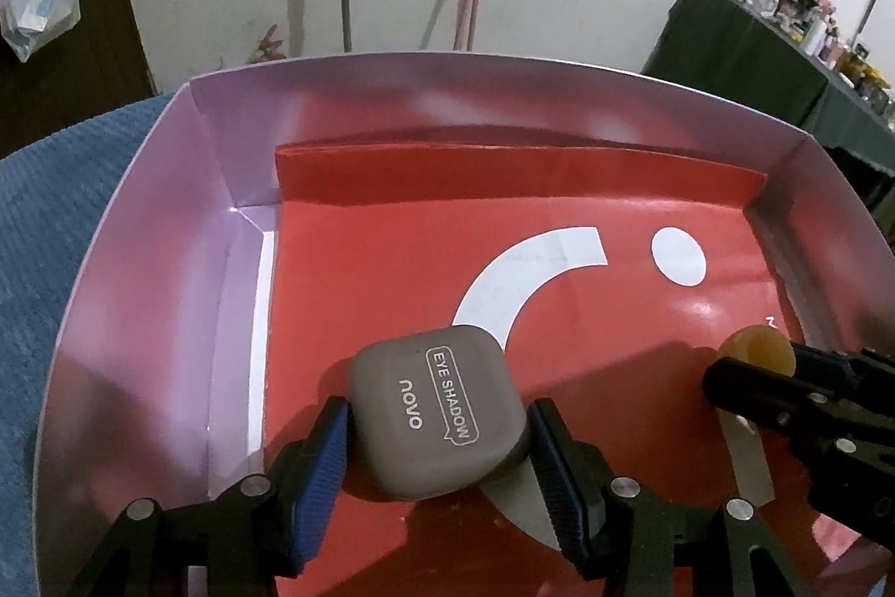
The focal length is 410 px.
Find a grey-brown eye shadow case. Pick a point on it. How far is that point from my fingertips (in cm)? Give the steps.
Where the fingertips would meet: pixel (436, 409), depth ≈ 13.1 cm
Grey-brown eye shadow case: pixel (434, 413), depth ≈ 10.7 cm
Forward = object depth - fingertip depth = 10.7 - 13.1 = -2.4 cm
Right of the fingertips ≈ -0.1 cm
Down from the fingertips ≈ -0.5 cm
Distance = √(forward² + right² + down²) = √((-2.4)² + (-0.1)² + (-0.5)²) = 2.5 cm
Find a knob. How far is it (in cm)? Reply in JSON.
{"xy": [760, 347], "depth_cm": 12.4}
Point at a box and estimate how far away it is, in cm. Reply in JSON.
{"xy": [374, 199], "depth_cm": 16.5}
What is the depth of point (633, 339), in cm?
14.8
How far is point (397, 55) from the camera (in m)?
0.118
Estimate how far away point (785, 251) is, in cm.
18.2
